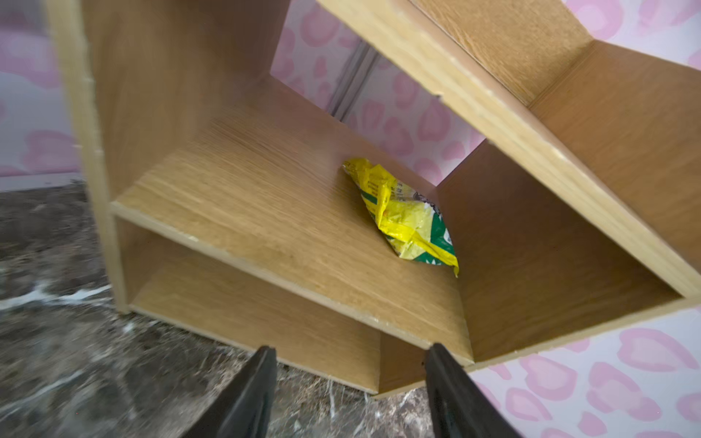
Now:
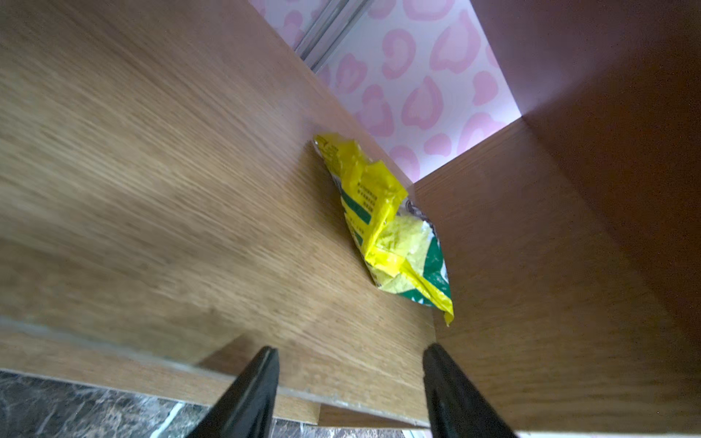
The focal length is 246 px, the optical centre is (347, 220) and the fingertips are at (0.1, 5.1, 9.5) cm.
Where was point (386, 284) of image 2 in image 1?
[404, 252]
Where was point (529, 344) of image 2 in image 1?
[528, 282]
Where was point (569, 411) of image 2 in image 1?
[558, 322]
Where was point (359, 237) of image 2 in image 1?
[374, 215]
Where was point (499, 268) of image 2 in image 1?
[503, 234]
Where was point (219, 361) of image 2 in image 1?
[297, 280]
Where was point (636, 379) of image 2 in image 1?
[605, 283]
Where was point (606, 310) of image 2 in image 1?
[582, 242]
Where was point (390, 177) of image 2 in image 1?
[384, 172]
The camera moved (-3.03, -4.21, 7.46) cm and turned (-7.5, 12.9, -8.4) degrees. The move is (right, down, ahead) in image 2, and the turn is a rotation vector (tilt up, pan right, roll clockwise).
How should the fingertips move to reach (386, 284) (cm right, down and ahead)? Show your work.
Same point in image 1: (404, 252)
Lens distortion: small
With the camera's turn undone = (404, 252) rotated by (7.5, -12.9, 8.4) degrees = (345, 223)
Shift in y = 223 - 284 = -61 px
Pixels from centre = 223 - 220 = 3 px
Depth = (focal length * move down - pixels from centre * move ahead) / shift = (246 * (-4.21) - 3 * 7.46) / (-61) = (-1035.66 - 22.38) / (-61) = -1058.04 / (-61) = 17.3 cm
Right of the camera ~ 2.8 cm
Down from the camera ~ 4.2 cm
Offset = (right, down, depth) - fingertips = (2.8, 4.2, 17.3) - (0.1, 5.1, 9.5) = (2.7, -0.9, 7.8) cm
Between the fingers? no
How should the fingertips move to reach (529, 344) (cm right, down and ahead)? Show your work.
Same point in image 1: (528, 282)
Lens distortion: small
With the camera's turn undone = (528, 282) rotated by (7.5, -12.9, 8.4) degrees = (444, 262)
Shift in x = 444 - 529 = -85 px
Pixels from centre = 444 - 347 = 97 px
Depth = (focal length * move right - pixels from centre * move ahead) / shift = (246 * (-3.03) - 97 * 7.46) / (-85) = (-745.38 - 723.62) / (-85) = -1469 / (-85) = 17.3 cm
Right of the camera ~ 12.9 cm
Down from the camera ~ 8.2 cm
Offset = (right, down, depth) - fingertips = (12.9, 8.2, 17.3) - (0.1, 5.1, 9.5) = (12.8, 3.1, 7.8) cm
Between the fingers? no
